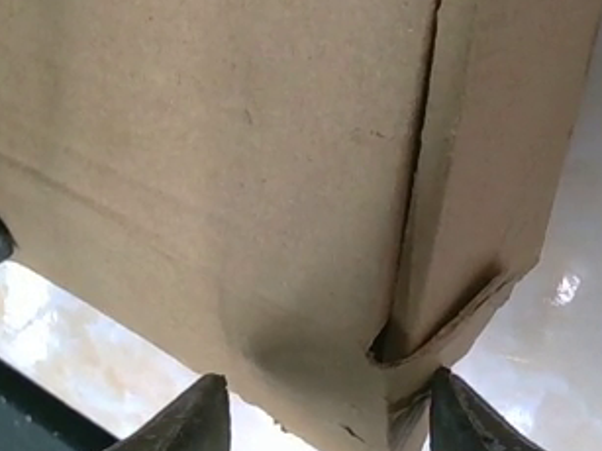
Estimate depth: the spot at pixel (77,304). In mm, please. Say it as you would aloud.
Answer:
Two hundred eighty-five millimetres
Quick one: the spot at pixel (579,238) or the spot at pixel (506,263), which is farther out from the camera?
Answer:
The spot at pixel (579,238)
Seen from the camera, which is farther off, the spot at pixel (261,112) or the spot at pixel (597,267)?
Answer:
The spot at pixel (597,267)
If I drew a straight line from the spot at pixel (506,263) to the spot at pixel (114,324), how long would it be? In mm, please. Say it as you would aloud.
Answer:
One hundred seventy-one millimetres
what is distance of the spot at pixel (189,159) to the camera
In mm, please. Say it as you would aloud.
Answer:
One hundred thirty-five millimetres
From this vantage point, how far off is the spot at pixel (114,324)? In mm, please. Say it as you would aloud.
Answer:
Two hundred seventy-six millimetres
